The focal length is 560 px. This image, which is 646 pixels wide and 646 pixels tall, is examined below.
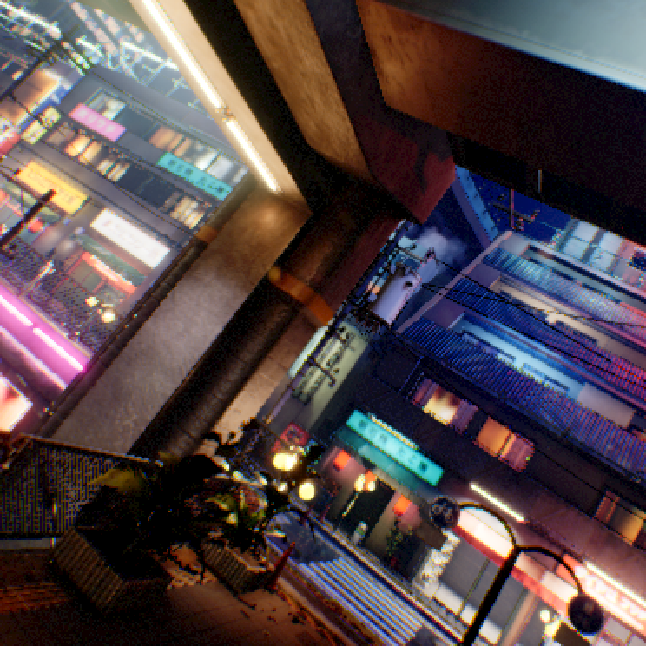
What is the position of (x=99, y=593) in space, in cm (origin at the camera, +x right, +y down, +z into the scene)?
(-243, 296, 695)

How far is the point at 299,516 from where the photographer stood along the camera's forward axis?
20798 mm

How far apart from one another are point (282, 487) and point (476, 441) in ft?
43.9

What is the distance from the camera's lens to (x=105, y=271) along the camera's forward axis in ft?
100

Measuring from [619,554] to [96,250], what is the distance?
88.3 ft

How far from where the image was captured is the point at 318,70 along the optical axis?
7.33m

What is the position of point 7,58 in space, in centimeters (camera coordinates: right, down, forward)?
(-2510, -2157, 4613)

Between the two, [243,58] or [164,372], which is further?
[164,372]

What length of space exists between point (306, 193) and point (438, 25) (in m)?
4.83

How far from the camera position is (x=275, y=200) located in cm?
1157

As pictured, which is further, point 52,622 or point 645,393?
point 645,393

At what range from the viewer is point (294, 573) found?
44.4ft

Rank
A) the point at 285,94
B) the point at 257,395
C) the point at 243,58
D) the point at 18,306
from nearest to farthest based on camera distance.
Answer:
the point at 243,58 → the point at 285,94 → the point at 257,395 → the point at 18,306

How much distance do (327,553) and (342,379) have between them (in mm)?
9088

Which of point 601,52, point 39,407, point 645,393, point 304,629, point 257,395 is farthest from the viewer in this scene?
point 645,393

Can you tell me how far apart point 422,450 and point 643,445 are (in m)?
8.18

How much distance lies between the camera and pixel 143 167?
32.4 m

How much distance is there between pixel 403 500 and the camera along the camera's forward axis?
71.9ft

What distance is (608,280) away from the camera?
88.6 feet

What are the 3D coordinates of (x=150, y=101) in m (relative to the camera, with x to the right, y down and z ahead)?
(-10.34, -13.59, 33.99)

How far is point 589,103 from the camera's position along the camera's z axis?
5789mm

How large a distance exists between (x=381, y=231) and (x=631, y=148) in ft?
20.9

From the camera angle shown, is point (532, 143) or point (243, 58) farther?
point (243, 58)
